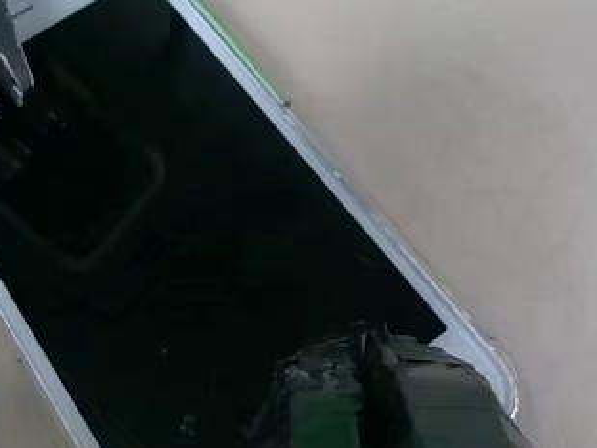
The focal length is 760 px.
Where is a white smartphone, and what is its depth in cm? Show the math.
Location: (159, 234)
Endpoints: (15, 341), (320, 151)
Size in pixels = √((320 − 15)² + (341 − 151)²) = 359 px
Actual size ≈ 6.0 cm
Depth = focal length × actual size ÷ size in pixels = 760 × 6.0 ÷ 359 = 12.7 cm
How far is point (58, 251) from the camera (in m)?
0.124
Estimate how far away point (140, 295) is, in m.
0.120
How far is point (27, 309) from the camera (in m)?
0.122
